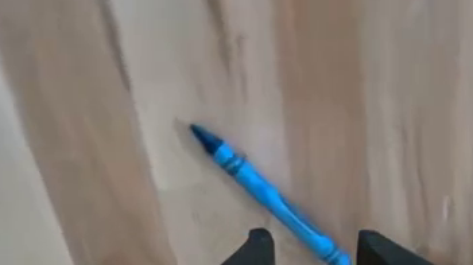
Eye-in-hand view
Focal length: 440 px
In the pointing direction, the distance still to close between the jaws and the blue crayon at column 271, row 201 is 0.069 m.
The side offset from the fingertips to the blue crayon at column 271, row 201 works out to 0.014 m to the left.
